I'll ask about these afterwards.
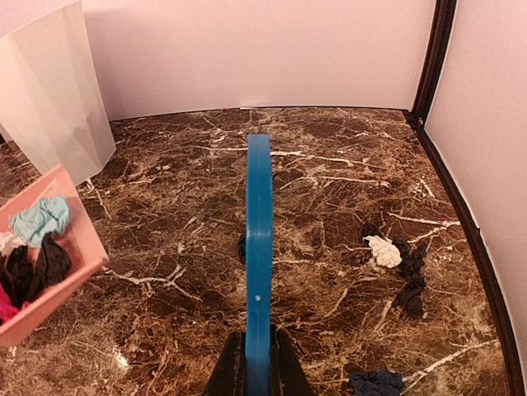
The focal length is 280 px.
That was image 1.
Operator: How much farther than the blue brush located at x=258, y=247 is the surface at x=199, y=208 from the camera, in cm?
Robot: ~30.6 cm.
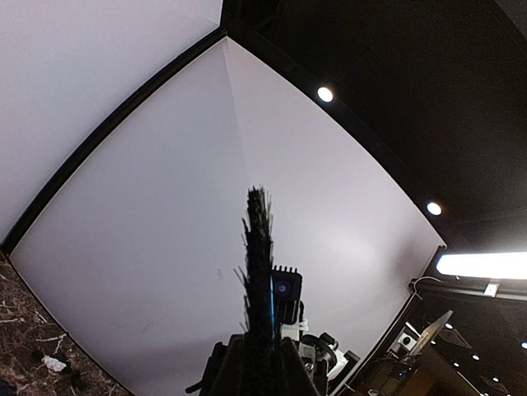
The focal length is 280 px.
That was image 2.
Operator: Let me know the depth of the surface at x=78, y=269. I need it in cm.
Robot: ~64.3 cm.
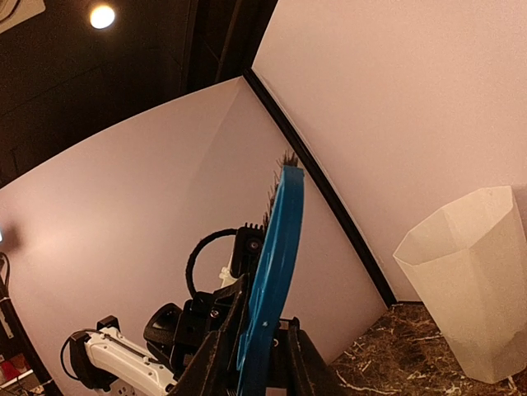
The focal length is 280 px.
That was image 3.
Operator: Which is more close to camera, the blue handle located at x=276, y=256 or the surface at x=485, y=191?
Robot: The blue handle located at x=276, y=256.
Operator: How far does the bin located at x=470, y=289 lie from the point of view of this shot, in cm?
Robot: ~27.8 cm.
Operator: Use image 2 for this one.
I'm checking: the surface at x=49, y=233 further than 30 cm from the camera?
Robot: Yes.
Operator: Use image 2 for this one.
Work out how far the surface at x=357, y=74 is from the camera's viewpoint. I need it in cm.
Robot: ~245.7 cm.
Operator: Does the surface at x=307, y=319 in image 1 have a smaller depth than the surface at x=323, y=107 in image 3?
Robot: Yes.
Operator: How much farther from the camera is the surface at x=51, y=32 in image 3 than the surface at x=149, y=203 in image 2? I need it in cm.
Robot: 105.9 cm.
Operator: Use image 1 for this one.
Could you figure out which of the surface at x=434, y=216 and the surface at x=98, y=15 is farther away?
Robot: The surface at x=98, y=15.
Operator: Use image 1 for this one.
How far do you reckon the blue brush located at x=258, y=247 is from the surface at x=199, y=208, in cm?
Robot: ~31.6 cm.
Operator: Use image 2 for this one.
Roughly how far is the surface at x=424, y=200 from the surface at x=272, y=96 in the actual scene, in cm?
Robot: ~254.8 cm.
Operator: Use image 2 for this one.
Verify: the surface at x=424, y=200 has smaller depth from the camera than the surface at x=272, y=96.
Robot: No.
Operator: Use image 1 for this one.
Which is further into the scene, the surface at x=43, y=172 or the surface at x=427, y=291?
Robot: The surface at x=43, y=172.
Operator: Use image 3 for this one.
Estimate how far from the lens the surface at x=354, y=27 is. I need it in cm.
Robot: ~52.1 cm.
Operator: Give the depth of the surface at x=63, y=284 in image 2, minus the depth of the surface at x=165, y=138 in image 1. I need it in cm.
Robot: 11.9 cm.
